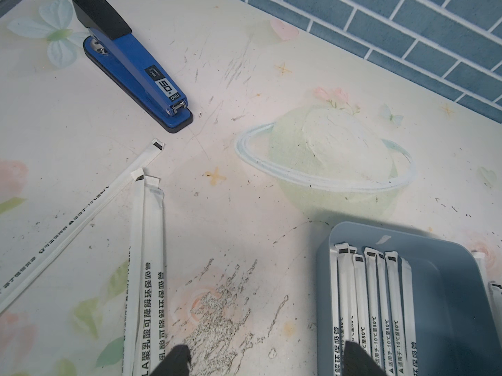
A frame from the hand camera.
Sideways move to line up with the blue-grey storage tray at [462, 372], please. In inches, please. For the blue-grey storage tray at [462, 372]: 8.4 inches right.
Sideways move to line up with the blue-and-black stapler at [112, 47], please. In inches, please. For the blue-and-black stapler at [112, 47]: 6.3 inches left.
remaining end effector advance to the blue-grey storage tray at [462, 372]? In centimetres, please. 8.8 centimetres ahead.
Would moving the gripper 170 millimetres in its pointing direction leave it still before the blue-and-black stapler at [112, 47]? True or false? true
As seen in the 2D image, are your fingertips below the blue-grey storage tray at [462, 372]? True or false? False.
